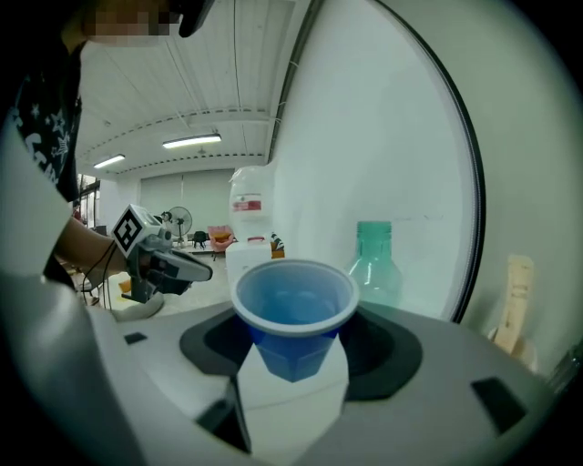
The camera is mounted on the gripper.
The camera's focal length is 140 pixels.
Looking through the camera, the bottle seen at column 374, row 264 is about 8.7 inches away.
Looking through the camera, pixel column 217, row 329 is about 2.4 inches away.
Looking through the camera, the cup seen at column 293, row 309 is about 4.5 inches away.
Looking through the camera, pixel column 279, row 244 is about 81.8 inches away.
